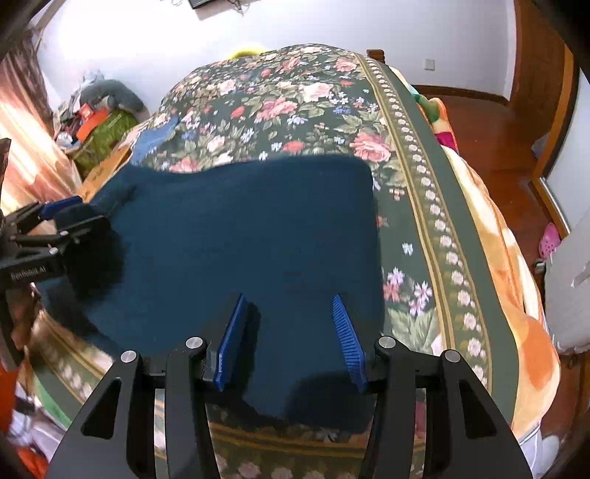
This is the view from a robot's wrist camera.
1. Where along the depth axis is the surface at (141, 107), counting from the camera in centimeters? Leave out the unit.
123.4
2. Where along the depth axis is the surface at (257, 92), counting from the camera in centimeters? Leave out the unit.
33.7
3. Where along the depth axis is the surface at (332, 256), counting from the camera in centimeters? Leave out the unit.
13.9
